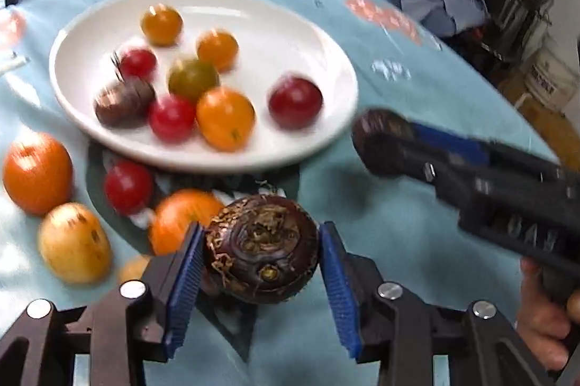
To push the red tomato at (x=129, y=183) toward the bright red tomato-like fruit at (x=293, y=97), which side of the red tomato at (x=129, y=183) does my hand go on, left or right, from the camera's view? Left
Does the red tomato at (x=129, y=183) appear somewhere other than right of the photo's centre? Yes
